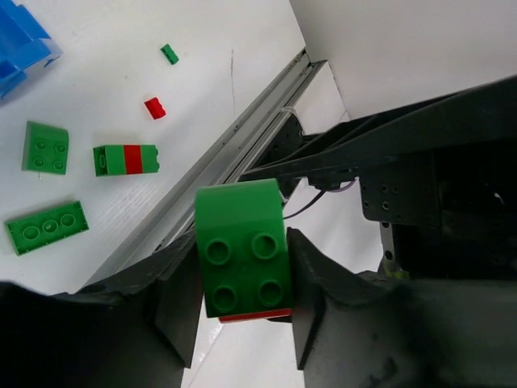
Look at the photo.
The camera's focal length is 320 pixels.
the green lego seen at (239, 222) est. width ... 3.2 centimetres
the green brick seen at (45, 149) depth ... 29.0 centimetres
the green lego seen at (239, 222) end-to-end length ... 4.7 centimetres
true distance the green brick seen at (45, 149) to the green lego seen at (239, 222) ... 26.4 centimetres
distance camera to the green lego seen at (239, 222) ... 11.4 centimetres
